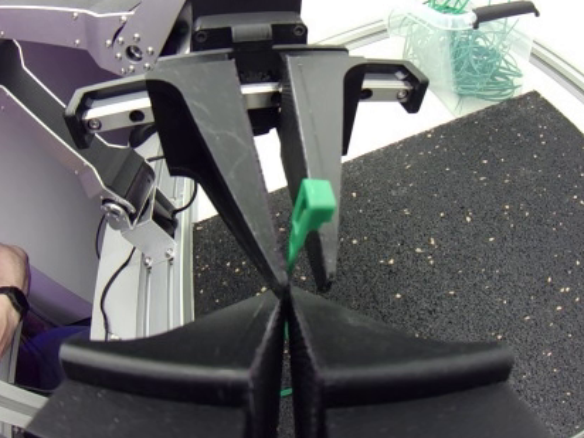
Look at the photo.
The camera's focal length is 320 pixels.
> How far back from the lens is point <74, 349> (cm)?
approx. 3.7cm
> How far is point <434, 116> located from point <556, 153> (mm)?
approx. 197mm
